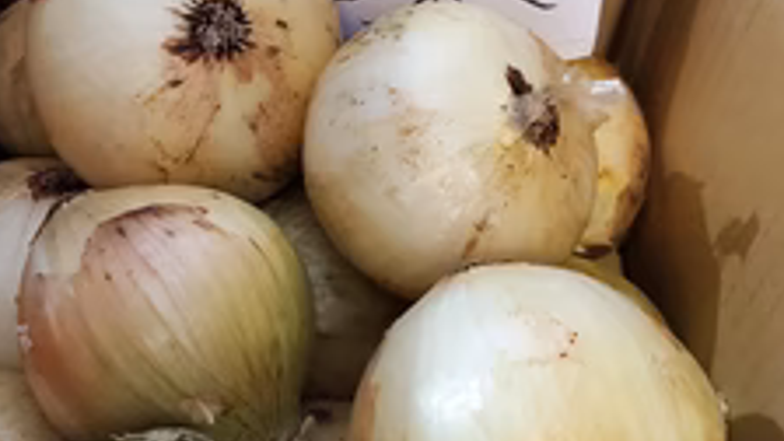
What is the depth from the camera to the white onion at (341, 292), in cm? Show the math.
Edge pixels: (296, 186), (347, 401)
Actual size parallel to the image plane ≈ 8.1 cm
Apparent size = √((347 - 296)² + (401 - 186)²) = 221 px
Focal length ≈ 1050 px
Distance = focal length · actual size / apparent size = 1050 · 8.1 / 221 = 38.5 cm
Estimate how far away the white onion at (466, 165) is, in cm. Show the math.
Edge pixels: (420, 1), (418, 297)
Actual size parallel to the image plane ≈ 9.3 cm
Apparent size = √((420 - 418)² + (297 - 1)²) = 296 px
Distance = focal length · actual size / apparent size = 1050 · 9.3 / 296 = 33.0 cm
